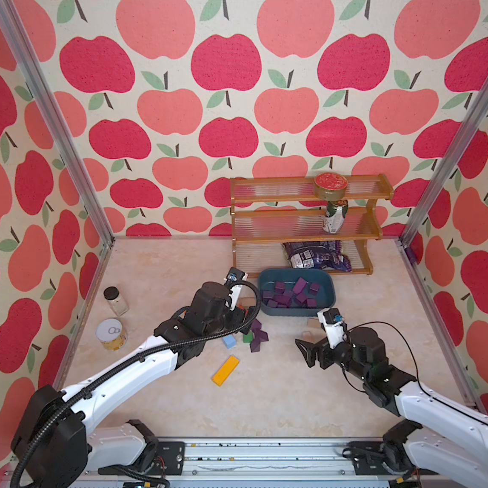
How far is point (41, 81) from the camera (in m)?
0.814
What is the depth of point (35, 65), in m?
0.788
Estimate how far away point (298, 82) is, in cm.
85.8
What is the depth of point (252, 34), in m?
0.782
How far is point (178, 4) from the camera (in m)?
0.733
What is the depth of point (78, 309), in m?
1.069
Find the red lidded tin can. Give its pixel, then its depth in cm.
(332, 186), 90.5 cm
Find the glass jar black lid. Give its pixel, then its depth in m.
(112, 294), 0.944 m
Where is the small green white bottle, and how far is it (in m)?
(335, 212), 0.960 m
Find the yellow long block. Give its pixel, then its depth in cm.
(229, 365), 90.3 cm
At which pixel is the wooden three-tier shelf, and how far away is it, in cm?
(278, 224), 121.1 cm
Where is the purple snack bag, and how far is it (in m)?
(301, 255), 1.086 m
